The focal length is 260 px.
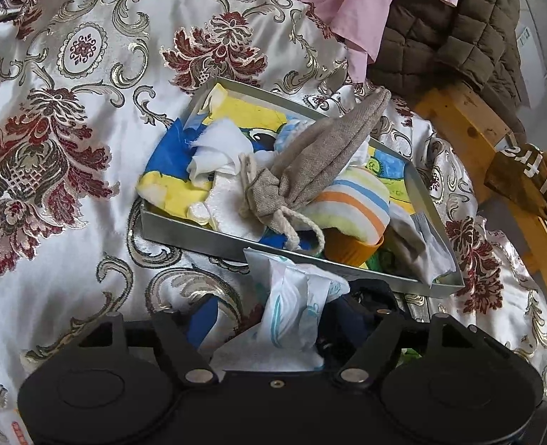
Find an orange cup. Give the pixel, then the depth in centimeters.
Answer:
(352, 248), 21.9 centimeters

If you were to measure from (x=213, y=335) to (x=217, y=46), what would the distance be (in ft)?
1.264

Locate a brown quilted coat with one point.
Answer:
[451,37]

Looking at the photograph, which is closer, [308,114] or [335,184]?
[335,184]

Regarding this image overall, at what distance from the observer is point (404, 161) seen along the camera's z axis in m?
0.420

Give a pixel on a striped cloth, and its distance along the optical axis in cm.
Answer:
[359,201], 22.1 cm

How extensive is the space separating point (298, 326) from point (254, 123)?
0.904 feet

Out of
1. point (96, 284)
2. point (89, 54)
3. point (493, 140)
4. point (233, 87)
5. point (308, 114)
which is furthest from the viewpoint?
point (493, 140)

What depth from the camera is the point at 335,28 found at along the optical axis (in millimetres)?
495

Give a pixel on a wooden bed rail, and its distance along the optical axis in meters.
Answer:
(469, 122), 0.460 meters

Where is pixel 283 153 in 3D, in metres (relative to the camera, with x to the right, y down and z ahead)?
(0.008, -0.057, 0.212)

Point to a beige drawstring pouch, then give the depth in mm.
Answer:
(327, 158), 179 mm

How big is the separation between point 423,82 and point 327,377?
28.67 inches

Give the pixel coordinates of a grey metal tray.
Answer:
[189,236]

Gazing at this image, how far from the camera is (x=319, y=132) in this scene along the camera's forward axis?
0.195 meters

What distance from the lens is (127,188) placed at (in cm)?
20.0

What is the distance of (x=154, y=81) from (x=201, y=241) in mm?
251

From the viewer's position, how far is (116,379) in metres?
0.051

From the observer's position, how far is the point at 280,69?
1.273 feet

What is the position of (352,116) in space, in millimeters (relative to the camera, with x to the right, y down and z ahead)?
(57, -77, 175)

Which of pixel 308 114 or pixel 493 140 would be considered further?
pixel 493 140

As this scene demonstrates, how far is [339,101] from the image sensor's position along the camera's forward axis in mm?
433

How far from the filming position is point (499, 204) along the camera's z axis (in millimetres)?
406
